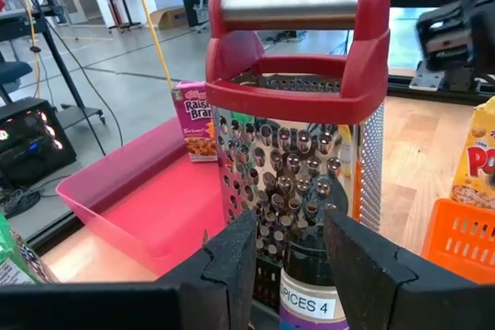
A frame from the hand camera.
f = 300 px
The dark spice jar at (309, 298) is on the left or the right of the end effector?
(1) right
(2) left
1
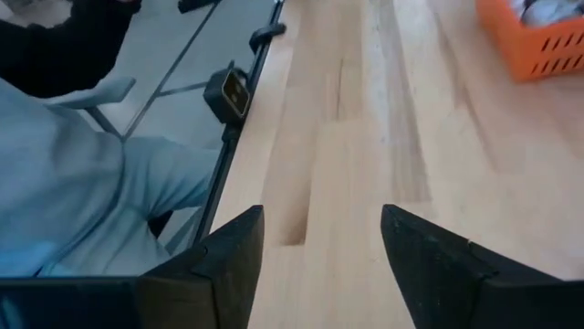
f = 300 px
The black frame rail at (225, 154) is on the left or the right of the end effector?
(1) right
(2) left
2
